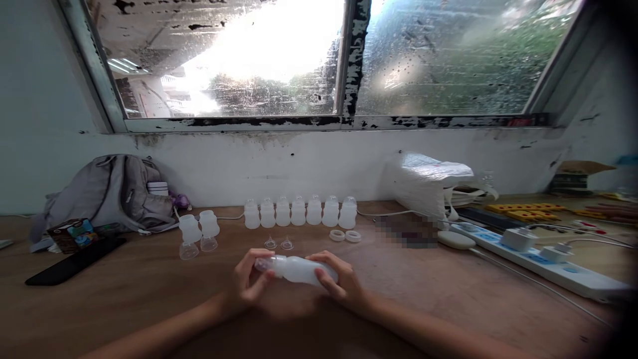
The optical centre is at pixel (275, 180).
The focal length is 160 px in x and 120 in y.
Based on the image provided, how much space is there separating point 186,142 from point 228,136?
17.0 centimetres

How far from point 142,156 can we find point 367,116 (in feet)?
3.19

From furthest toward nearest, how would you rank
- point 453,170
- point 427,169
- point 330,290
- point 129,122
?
point 129,122, point 427,169, point 453,170, point 330,290

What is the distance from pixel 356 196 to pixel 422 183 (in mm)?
276

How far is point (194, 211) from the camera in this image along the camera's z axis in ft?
2.22

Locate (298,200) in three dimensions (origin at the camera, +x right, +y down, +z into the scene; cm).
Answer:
(7.7, 9.1, 52.9)

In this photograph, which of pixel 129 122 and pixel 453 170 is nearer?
pixel 453 170

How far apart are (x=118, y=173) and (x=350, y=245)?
81.5cm

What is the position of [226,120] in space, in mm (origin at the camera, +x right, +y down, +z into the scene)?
(-194, -313, 626)

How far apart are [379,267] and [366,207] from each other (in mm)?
359

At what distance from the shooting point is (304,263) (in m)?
0.28

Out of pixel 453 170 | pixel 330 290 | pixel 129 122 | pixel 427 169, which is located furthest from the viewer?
pixel 129 122

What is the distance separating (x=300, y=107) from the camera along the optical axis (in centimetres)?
63.2

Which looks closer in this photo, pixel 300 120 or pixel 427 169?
pixel 427 169

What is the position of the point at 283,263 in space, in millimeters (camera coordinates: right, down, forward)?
(15, 195, 280)

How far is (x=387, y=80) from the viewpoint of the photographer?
0.65m

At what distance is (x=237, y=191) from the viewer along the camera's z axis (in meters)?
0.70

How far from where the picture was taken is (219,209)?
713 mm

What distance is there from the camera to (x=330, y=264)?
27.3 centimetres

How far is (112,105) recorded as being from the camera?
0.58 meters

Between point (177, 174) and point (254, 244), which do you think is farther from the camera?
point (177, 174)

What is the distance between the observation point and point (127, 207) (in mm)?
557

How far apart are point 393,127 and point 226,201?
2.868 feet
